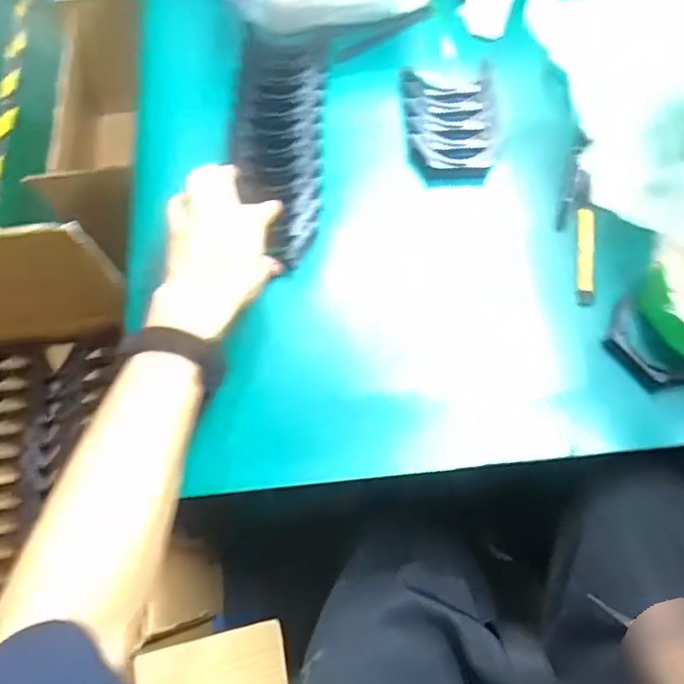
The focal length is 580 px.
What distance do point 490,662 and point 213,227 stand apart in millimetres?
429

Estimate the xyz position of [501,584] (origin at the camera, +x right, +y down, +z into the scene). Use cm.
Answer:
(15.6, 23.7, 56.2)

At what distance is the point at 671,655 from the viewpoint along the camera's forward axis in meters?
0.327

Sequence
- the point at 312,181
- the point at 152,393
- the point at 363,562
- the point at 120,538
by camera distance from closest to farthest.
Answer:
the point at 120,538
the point at 152,393
the point at 312,181
the point at 363,562

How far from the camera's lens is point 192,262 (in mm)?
448

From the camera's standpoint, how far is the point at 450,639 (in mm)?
488

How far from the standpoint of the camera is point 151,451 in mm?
345

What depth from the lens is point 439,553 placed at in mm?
608

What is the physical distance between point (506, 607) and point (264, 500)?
28.3cm

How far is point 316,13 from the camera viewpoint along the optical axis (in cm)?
62.5

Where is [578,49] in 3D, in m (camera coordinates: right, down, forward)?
(0.283, -0.349, 0.687)

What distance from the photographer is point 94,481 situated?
32.9 cm

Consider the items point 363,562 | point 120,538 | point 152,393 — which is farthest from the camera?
point 363,562

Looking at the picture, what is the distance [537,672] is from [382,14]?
653mm

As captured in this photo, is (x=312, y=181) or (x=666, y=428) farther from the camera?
(x=312, y=181)

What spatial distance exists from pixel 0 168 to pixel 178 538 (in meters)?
1.221

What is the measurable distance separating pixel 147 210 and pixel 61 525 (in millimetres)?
340

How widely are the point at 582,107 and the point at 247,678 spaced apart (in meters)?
0.739

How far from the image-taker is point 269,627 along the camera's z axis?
0.578m

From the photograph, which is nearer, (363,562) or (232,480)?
(232,480)

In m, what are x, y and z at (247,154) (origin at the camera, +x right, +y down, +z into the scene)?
(-0.093, -0.184, 0.566)

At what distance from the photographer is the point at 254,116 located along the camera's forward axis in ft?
1.885

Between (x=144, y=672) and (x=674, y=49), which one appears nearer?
(x=144, y=672)
